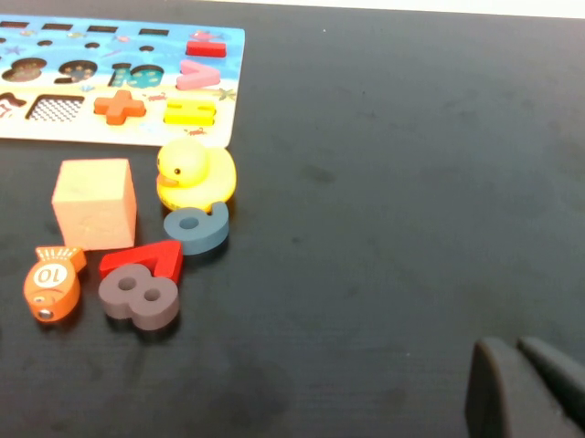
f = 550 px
- width of the duck in scene: 1.6 inches
- distance from camera to the duck: 11.2 inches
